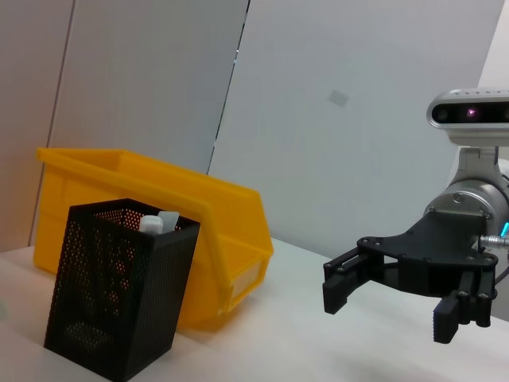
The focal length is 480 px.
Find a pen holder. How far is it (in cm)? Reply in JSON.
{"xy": [121, 282], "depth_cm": 33.3}
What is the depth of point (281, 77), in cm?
85.4
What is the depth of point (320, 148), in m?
0.845
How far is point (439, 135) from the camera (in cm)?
78.3
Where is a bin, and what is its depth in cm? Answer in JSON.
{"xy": [234, 246], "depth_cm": 54.0}
